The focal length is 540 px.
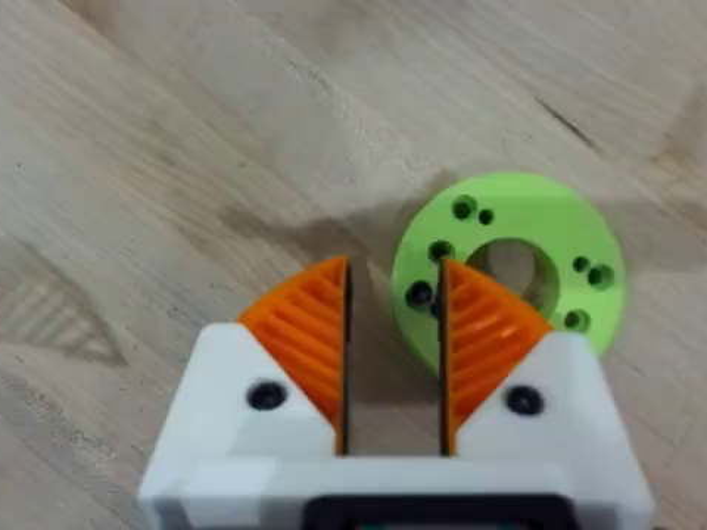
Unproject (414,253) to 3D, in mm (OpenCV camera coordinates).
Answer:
(24, -4, 205)

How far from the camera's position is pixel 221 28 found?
0.762 feet

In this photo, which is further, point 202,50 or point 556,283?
point 202,50

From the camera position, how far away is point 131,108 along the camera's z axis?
0.235m

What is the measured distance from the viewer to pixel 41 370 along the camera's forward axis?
0.238 m

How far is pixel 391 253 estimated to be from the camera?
0.741 ft

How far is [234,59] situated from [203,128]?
0.106 feet

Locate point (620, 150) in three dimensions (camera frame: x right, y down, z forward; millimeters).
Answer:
(112, -48, 218)

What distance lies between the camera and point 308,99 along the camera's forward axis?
229 mm

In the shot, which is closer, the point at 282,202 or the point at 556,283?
the point at 556,283

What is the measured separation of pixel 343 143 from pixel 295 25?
0.180ft

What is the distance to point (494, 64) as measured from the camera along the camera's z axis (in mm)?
223

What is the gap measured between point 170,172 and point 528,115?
15.3 centimetres

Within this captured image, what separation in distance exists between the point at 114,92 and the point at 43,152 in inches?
1.58

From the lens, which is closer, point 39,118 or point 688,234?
point 688,234

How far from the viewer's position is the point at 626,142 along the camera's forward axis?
218 millimetres

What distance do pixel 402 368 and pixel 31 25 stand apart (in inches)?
8.55

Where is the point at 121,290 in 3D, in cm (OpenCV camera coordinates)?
(-9.8, 1.1, 23.5)

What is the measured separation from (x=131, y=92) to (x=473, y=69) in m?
0.146

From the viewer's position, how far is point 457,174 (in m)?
0.224

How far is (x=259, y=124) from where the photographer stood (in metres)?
0.231
